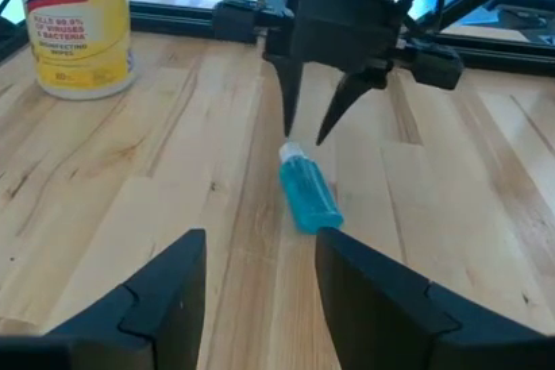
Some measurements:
| left/right shift for the teal-blue bottle | Right by 5.7 cm. |
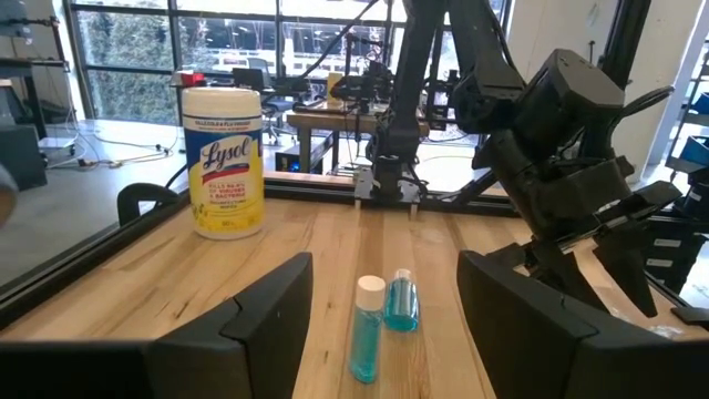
| left/right shift for the tiny bottle @ x=402, y=297 | Right by 3.9 cm. |
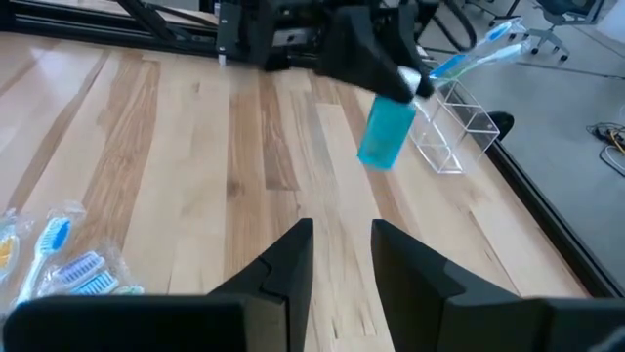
| left/right shift for the blue-bristled brush @ x=53, y=238 | Left by 21.0 cm. |
